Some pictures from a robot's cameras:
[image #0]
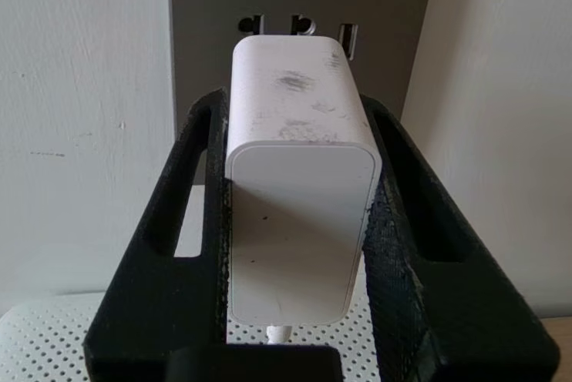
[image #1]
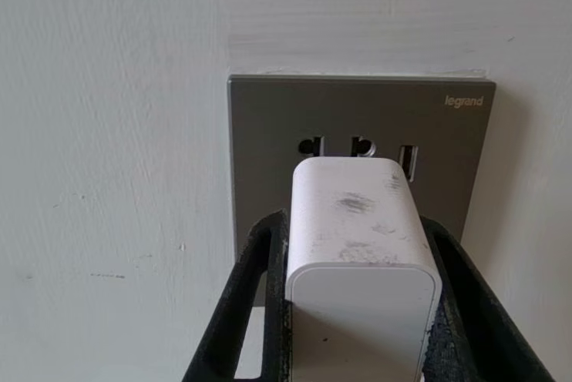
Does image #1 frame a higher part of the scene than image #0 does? yes
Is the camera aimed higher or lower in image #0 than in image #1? lower
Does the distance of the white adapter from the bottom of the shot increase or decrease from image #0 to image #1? decrease
